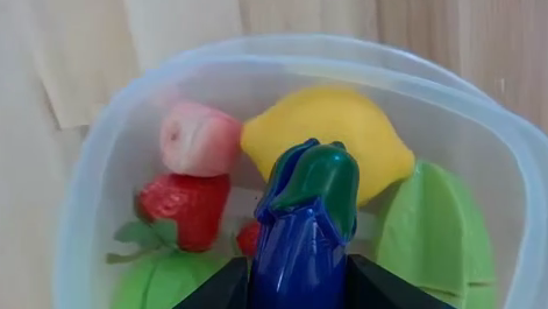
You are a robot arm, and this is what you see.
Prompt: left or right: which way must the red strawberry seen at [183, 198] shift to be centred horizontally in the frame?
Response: right

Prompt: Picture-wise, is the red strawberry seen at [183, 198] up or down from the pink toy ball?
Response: down

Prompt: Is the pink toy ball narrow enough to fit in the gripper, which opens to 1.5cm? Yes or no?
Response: no

